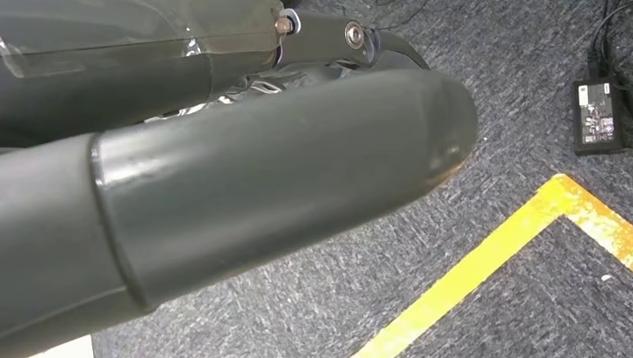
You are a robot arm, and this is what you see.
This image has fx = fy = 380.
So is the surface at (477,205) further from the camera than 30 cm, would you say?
yes
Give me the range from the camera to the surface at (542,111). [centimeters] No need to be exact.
60 cm
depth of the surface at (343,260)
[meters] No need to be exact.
0.74 m
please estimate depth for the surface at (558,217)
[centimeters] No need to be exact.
55 cm
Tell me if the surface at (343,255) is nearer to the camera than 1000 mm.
yes
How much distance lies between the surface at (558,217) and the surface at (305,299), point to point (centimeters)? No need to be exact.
48 cm
